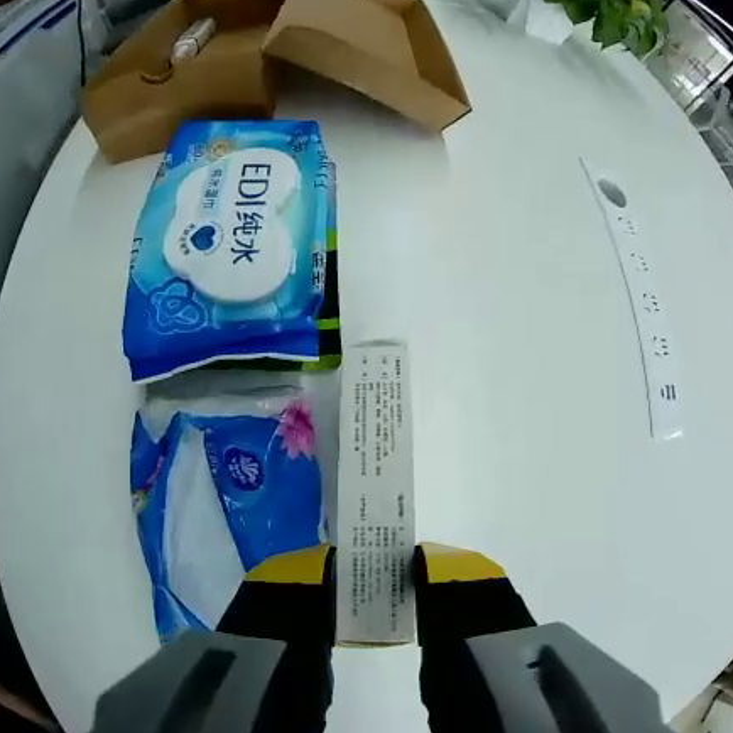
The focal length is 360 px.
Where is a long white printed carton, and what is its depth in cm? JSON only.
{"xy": [375, 448], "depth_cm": 13.1}
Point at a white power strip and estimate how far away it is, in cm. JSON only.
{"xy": [647, 301], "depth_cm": 25.0}
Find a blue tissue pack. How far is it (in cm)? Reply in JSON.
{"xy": [213, 488], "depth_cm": 13.1}
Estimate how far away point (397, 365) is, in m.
0.149
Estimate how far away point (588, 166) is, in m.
0.271
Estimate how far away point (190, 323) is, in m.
0.154
